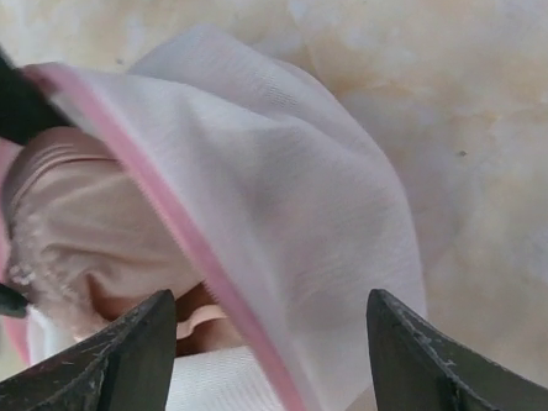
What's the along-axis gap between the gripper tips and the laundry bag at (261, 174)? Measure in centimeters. 3.0 cm from the fingertips.
